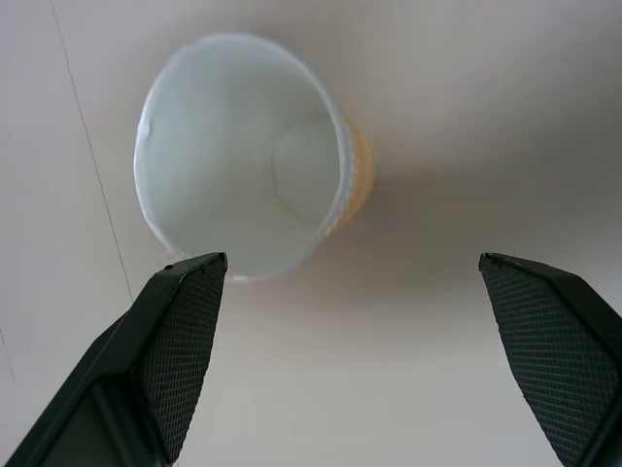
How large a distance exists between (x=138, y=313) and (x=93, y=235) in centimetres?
26.1

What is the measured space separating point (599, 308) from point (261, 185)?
154mm

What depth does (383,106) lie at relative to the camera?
0.19m

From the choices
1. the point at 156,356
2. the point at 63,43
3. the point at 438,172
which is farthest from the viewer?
the point at 63,43

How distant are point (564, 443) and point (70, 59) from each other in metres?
0.34

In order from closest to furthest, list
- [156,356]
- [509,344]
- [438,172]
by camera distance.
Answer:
[156,356]
[509,344]
[438,172]

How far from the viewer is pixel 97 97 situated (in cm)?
26.5

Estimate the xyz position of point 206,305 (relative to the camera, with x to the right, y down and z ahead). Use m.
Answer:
(-0.024, 0.016, 0.087)

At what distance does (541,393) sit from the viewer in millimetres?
76

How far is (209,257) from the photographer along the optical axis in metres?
0.09

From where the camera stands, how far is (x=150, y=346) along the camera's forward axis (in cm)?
6.1

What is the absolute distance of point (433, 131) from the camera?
18.3 cm

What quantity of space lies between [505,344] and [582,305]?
1.06 inches

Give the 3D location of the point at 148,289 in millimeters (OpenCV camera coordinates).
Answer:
(-31, 10, 73)

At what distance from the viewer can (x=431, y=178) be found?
0.611 feet

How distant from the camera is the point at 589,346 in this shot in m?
0.06

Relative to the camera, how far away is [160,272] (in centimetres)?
7.8

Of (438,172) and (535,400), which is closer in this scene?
(535,400)

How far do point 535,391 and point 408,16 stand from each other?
0.546 feet

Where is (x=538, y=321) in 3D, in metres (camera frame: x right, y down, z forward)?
(0.047, 0.018, 0.078)

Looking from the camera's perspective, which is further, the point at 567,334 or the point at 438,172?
the point at 438,172

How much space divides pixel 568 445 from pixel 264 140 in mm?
165

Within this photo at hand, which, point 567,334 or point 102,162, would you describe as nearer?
point 567,334
